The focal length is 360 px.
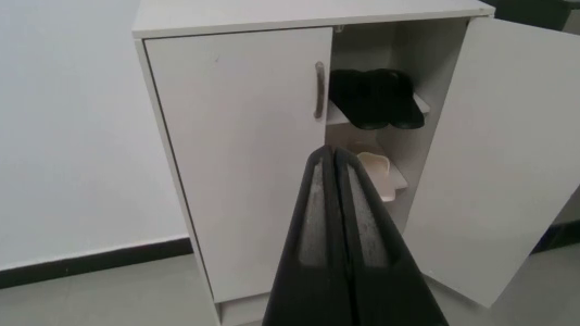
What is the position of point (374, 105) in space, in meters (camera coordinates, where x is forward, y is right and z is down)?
(0.756, 0.180, -0.122)

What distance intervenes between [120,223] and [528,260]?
1369 millimetres

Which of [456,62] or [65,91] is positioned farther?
[65,91]

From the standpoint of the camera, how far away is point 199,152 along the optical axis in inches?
23.90

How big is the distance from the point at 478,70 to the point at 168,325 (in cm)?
103.4

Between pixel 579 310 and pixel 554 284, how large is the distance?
9.7 cm

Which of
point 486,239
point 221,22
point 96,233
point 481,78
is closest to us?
point 221,22

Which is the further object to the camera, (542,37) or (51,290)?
(51,290)

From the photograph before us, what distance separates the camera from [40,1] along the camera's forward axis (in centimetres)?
70.1

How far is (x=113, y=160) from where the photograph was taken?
937 millimetres

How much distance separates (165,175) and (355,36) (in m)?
0.626

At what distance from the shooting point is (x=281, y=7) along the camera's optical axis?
0.554 m

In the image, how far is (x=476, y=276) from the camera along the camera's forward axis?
0.868 meters

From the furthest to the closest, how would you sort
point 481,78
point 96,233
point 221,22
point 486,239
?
point 96,233 → point 486,239 → point 481,78 → point 221,22

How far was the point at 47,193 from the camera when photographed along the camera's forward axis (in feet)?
3.137

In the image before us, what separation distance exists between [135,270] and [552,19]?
4.202 ft

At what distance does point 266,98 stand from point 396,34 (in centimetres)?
49.2

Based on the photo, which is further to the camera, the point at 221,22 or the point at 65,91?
the point at 65,91

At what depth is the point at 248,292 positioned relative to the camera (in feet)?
3.022

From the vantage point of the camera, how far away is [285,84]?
1.869ft

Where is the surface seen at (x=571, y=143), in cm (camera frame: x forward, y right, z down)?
(59.7, 49.3, -3.3)

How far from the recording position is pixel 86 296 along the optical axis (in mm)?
1097

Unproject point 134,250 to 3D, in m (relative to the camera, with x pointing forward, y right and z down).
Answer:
(1.141, -0.497, 0.279)
